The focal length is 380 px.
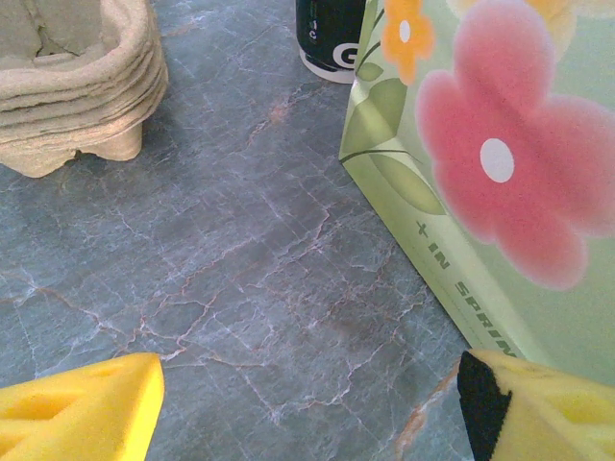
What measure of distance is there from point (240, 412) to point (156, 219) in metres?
0.099

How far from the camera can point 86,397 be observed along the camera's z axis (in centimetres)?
7.0

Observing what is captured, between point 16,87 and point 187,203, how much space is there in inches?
3.27

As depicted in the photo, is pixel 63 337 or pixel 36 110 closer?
pixel 36 110

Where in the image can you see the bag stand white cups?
(452,125)

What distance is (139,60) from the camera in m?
0.148

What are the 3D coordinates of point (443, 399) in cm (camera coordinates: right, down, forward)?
(5.9, 7.0, 15.7)

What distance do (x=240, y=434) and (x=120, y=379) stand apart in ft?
0.277

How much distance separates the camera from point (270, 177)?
0.205 meters

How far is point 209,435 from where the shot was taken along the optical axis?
14.4 cm

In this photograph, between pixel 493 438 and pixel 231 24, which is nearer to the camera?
pixel 493 438

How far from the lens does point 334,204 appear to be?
0.199 meters

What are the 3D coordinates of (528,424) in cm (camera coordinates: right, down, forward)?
(3.9, 3.3, 6.4)

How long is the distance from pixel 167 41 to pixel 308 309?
0.203 metres

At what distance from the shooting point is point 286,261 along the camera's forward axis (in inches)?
7.15

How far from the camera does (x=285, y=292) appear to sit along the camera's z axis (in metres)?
0.174

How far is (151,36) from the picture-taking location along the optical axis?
6.12 inches
